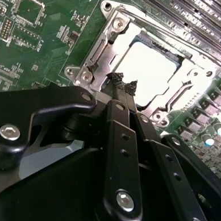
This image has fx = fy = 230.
lens-to-pixel (62, 125) distance (millimeters): 107
lens-to-pixel (71, 196) distance (millimeters): 66
the cpu cover at (113, 28) z distance from camera (millimeters): 154
Distance (the cpu cover at (113, 28), pixel (19, 40)) (millimeters): 70
